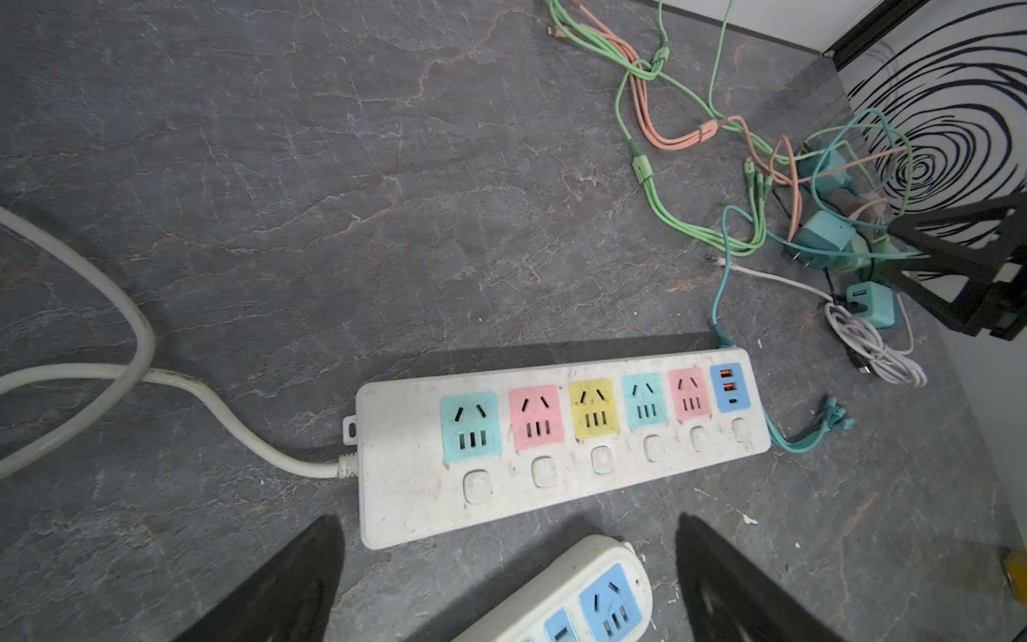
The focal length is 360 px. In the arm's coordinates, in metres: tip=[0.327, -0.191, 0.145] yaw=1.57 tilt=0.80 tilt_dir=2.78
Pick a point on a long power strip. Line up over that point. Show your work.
Long power strip: at (479, 446)
Spot straight below the gripper: (436, 483)
Error right in the image ≈ 0.024 m
Error up in the image ≈ 0.017 m
Image right, in the arm's axes = (cos(yaw), sin(yaw)) = (cos(1.57), sin(1.57)) = (0.001, 1.000)
Image up, in the arm's axes = (-sin(yaw), cos(yaw)) = (-1.000, 0.001)
Move = error right × image right + error up × image up = 0.024 × (0.001, 1.000) + 0.017 × (-1.000, 0.001) = (-0.017, 0.024) m
Target = tip + move = (0.327, -0.191) + (-0.017, 0.024) = (0.310, -0.167) m
Length of the move = √((-0.017)² + 0.024²) = 0.029 m
Lined up to begin with (within 0.02 m)? 0.029 ≥ 0.02, so no
